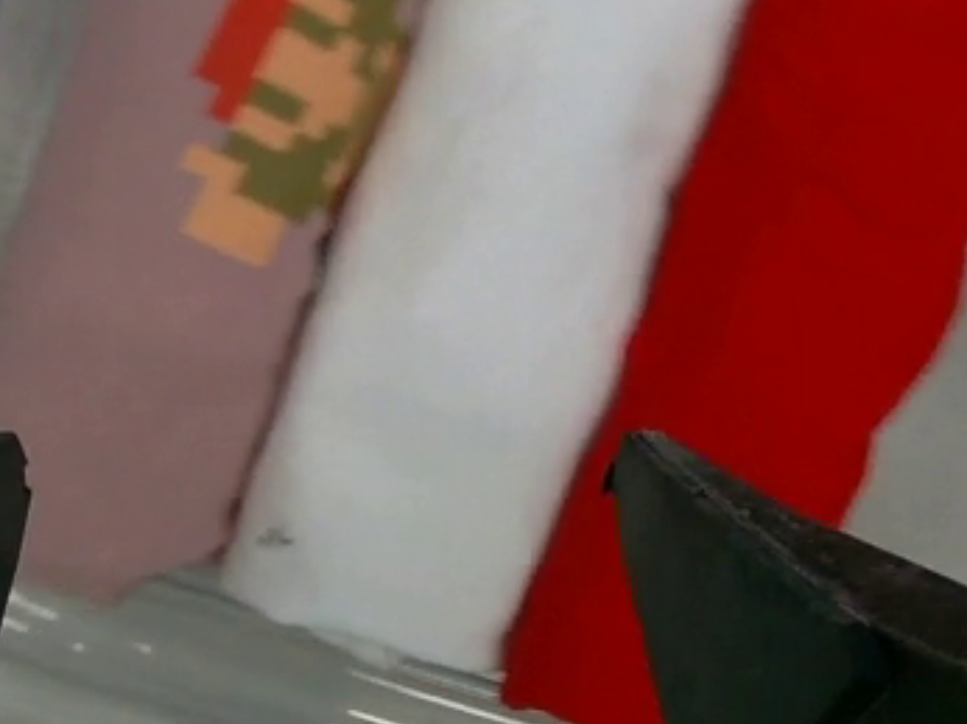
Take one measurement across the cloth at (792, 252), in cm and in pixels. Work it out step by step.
Physical size ≈ 8.4 cm
Opposite edges: (674, 209), (955, 312)
Apparent size = √((955 - 674)² + (312 - 209)²) = 299 px
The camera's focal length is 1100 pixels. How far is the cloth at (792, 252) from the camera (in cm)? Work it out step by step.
Distance from the camera = focal length · physical size / apparent size = 1100 · 8.4 / 299 = 30.9 cm
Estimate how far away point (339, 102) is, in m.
0.274
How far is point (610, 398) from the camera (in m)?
0.302
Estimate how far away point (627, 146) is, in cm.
29.2
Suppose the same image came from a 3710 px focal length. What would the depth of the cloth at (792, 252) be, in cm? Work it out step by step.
Distance from the camera = focal length · physical size / apparent size = 3710 · 8.4 / 299 = 104.2 cm
